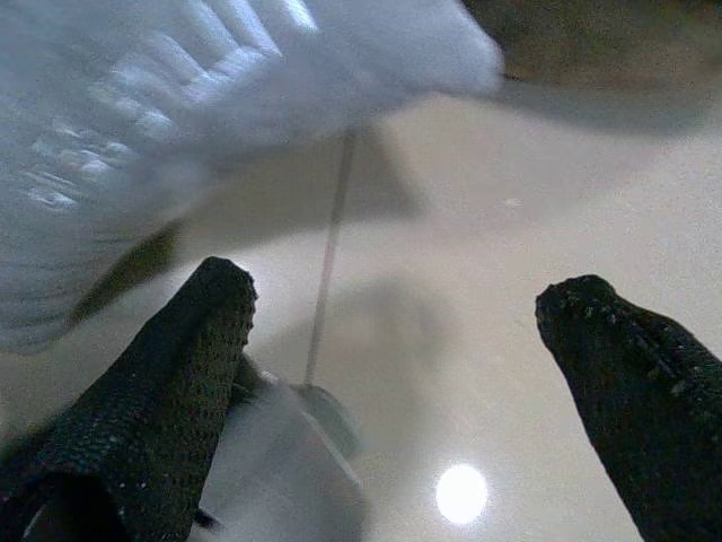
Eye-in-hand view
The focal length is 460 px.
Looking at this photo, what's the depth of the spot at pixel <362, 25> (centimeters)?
Roughly 14.4 cm.
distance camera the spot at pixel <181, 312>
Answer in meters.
It's about 0.077 m away.
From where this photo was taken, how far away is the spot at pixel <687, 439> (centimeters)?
Estimated at 6.2 cm.
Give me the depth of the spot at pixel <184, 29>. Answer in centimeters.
About 14.1 cm.
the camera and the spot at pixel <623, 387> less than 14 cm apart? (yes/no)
Yes.
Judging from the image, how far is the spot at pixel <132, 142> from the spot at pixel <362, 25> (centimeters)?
10.0 cm or so.
